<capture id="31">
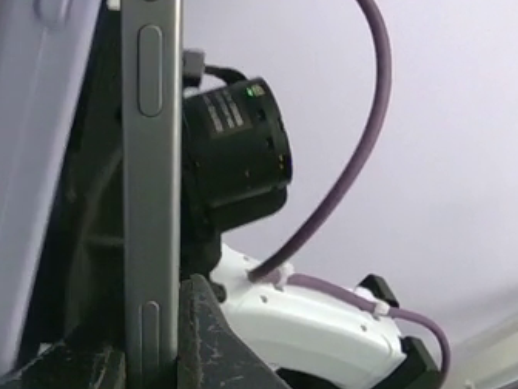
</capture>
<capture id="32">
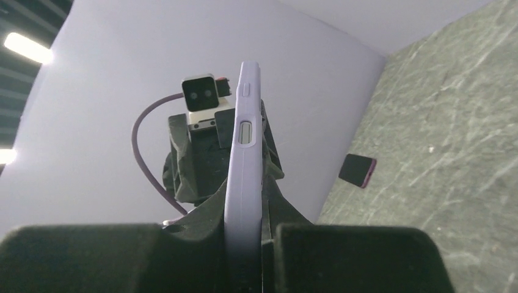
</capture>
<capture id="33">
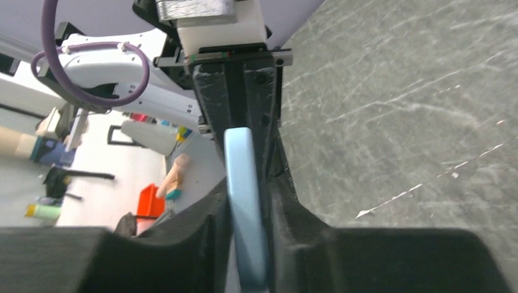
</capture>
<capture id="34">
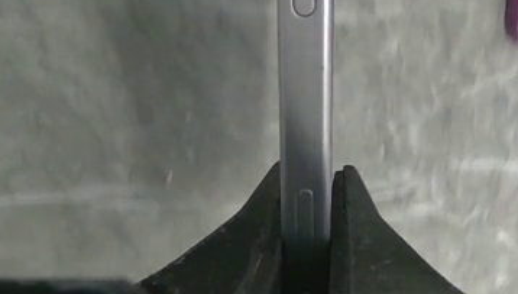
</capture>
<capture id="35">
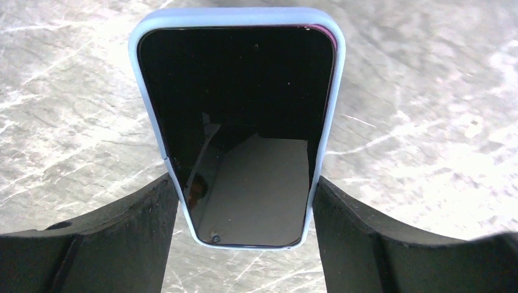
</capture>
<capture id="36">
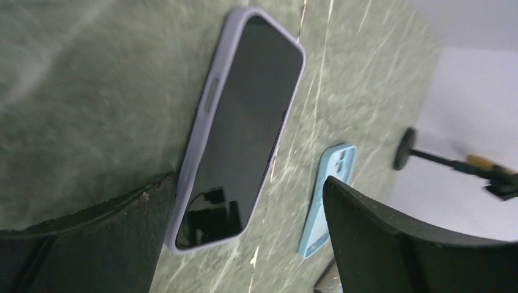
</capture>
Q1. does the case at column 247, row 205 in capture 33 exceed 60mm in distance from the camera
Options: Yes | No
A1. Yes

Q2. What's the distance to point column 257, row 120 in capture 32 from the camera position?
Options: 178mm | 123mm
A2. 123mm

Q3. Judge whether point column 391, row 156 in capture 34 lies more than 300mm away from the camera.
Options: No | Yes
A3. No

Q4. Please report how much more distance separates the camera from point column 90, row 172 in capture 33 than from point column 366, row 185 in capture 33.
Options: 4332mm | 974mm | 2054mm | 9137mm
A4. 2054mm

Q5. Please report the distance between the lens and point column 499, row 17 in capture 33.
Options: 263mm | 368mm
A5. 368mm

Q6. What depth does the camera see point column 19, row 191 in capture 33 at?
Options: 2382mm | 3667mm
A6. 2382mm

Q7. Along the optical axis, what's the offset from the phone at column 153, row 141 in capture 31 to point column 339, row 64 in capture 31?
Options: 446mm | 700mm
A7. 700mm

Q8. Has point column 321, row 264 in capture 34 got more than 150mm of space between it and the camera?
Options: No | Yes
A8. No

